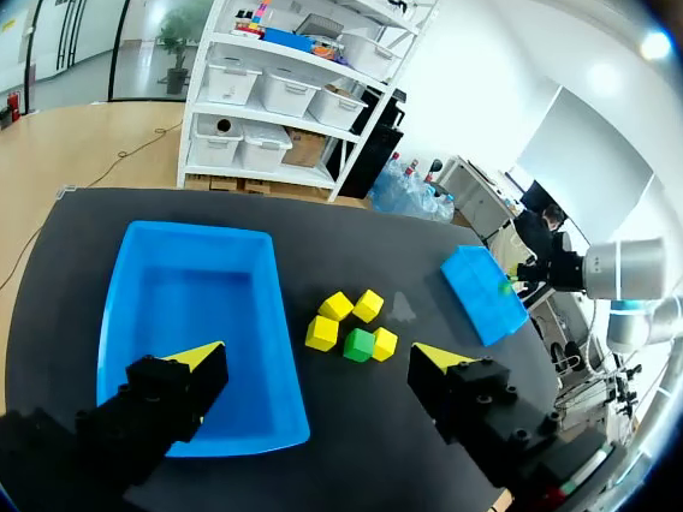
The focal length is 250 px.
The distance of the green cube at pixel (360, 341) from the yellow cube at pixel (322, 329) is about 2.0 inches.
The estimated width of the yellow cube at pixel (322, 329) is 1.4 inches.
